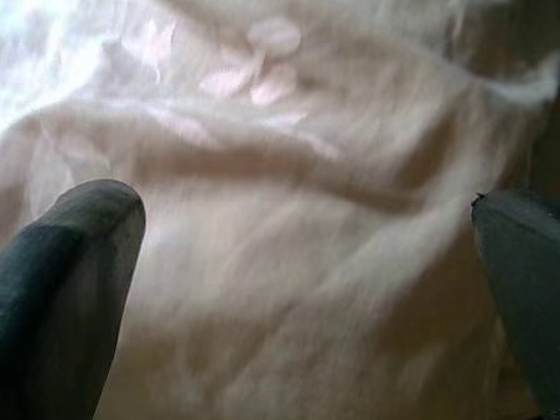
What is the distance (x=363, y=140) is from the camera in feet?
0.500

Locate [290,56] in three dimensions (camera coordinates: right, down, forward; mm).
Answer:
(4, -51, 165)

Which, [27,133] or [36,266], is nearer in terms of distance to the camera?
[36,266]

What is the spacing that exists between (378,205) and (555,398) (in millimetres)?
80

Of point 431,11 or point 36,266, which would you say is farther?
point 431,11

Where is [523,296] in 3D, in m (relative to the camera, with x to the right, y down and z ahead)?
(0.042, 0.015, 0.085)

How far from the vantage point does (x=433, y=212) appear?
0.148m

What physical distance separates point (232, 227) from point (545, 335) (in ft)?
0.311

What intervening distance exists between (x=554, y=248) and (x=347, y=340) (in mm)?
78

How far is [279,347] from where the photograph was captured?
0.144 m

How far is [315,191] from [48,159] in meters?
0.089

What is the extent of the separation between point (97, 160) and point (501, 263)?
12.6 cm

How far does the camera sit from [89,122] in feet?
0.541

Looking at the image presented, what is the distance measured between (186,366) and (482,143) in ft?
0.367

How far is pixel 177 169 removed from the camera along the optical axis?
160 mm

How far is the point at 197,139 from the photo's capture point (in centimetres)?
15.7

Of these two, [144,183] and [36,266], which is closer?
[36,266]

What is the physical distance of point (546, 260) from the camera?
7.6 centimetres

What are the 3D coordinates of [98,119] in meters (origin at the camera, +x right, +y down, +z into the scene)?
(-0.059, -0.030, 0.164)

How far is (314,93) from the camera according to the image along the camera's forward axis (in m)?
0.163

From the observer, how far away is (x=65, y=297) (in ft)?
0.218
